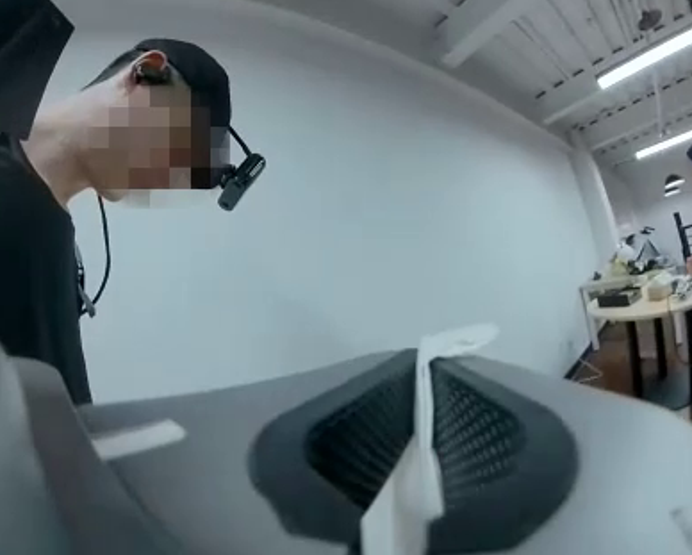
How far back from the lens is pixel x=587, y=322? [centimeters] 237.6 centimeters
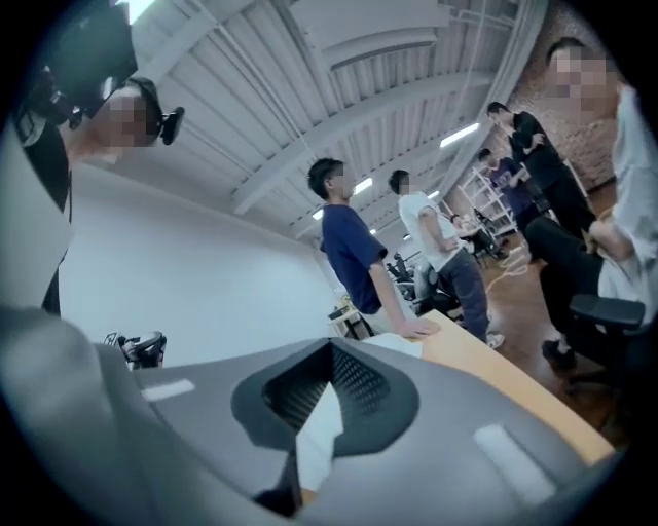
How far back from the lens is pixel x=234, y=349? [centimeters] 123.5 centimeters
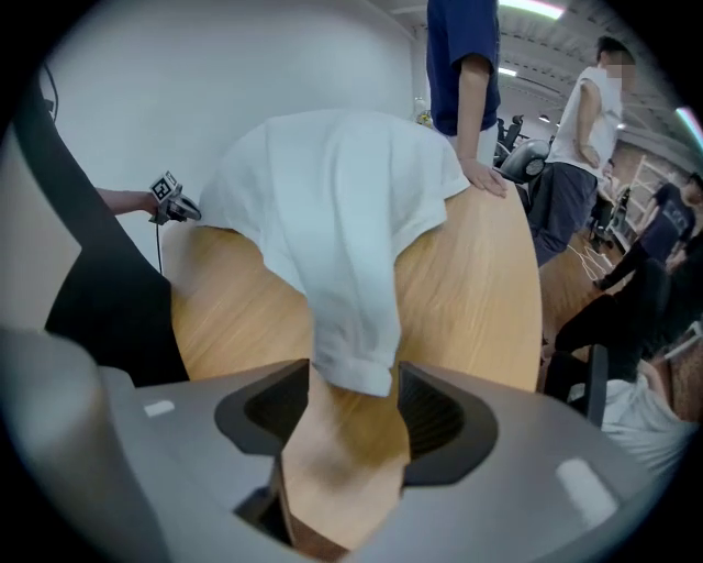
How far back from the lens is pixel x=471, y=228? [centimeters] 23.3 centimeters
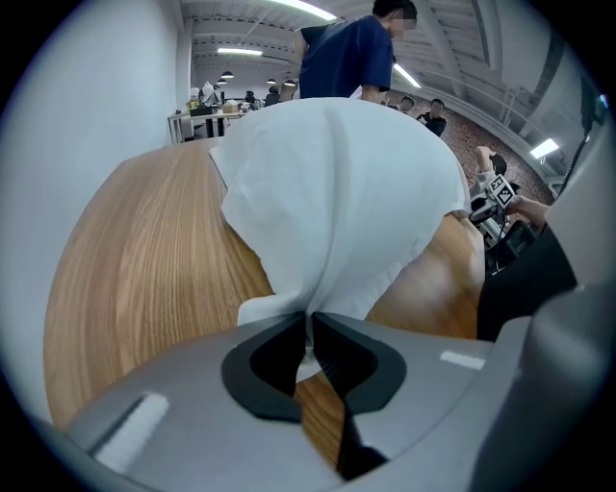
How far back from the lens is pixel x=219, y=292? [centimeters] 12.1 centimeters
